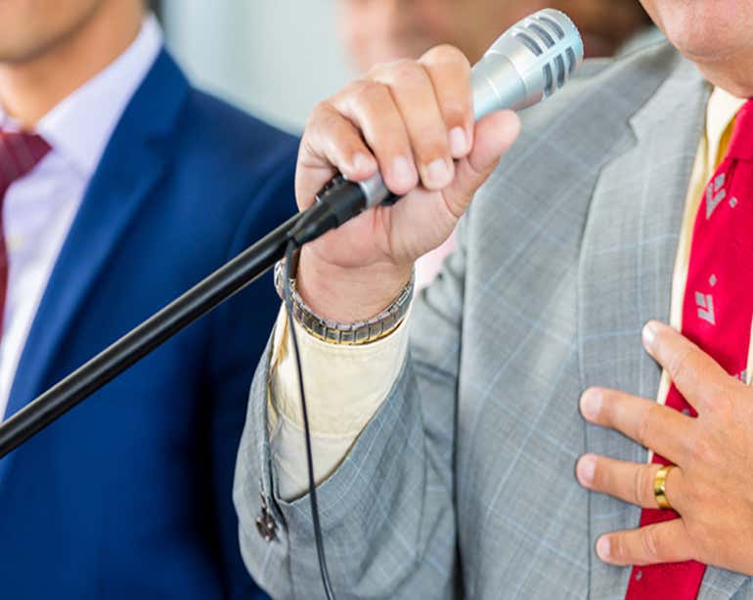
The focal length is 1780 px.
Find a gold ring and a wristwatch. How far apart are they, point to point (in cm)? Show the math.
Gold ring: at (662, 487), depth ≈ 93.8 cm
Wristwatch: at (341, 328), depth ≈ 93.5 cm
Offset in the image plane ≈ 18.8 cm
Depth offset = 93.8 - 93.5 = 0.3 cm
Distance = √(offset in the image plane² + depth offset²) = √(18.8² + 0.3²) = 18.8 cm
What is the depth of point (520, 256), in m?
1.051
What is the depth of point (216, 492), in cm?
110.8
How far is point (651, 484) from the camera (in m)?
0.943
